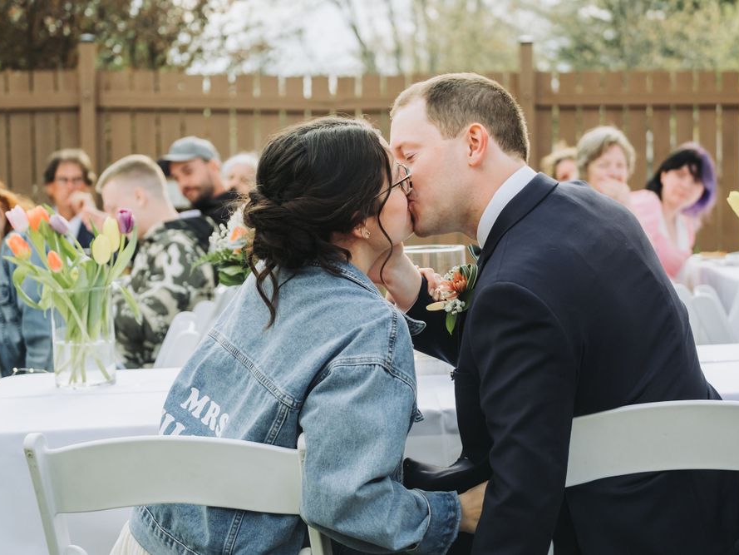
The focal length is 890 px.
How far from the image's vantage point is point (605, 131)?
18.4 feet

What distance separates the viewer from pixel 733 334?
380cm

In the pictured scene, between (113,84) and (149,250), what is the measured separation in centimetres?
382

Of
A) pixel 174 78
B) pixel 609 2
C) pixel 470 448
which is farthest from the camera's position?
pixel 609 2

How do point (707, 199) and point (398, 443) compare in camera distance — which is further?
point (707, 199)

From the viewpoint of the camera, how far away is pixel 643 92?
773 cm

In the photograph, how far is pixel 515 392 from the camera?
1479 millimetres

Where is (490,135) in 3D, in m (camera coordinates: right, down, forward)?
(0.28, -0.32, 2.02)

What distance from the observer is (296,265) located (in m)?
1.61

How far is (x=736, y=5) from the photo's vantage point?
59.7 feet

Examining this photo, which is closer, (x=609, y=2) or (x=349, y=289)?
(x=349, y=289)

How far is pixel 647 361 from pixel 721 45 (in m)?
17.9

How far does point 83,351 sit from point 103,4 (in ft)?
31.1

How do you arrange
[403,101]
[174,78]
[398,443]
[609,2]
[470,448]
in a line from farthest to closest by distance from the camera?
1. [609,2]
2. [174,78]
3. [403,101]
4. [470,448]
5. [398,443]

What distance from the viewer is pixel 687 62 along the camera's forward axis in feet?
59.9

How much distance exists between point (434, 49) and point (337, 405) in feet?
59.0

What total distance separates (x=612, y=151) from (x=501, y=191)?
12.5 feet

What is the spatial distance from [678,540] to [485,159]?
90 cm

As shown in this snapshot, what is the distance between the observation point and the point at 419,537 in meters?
1.48

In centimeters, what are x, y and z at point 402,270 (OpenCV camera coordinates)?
(8, -2, 220)

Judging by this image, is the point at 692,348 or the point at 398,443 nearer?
the point at 398,443

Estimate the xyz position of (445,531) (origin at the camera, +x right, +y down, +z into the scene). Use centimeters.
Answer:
(13, 44, 155)

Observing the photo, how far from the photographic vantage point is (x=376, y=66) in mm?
18640
